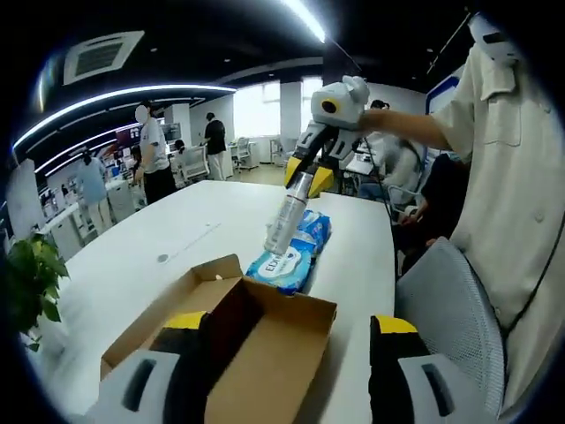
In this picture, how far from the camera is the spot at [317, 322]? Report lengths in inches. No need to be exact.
Its depth is about 11 in.
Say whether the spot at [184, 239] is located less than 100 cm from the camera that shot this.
yes
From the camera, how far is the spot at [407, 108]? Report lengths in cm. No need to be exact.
Roughly 304 cm.
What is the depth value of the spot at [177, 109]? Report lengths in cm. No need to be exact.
388 cm or so.
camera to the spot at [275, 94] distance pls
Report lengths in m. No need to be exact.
3.82 m from the camera.
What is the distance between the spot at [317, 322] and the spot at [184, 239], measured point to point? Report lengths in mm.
Straight line: 486 mm.
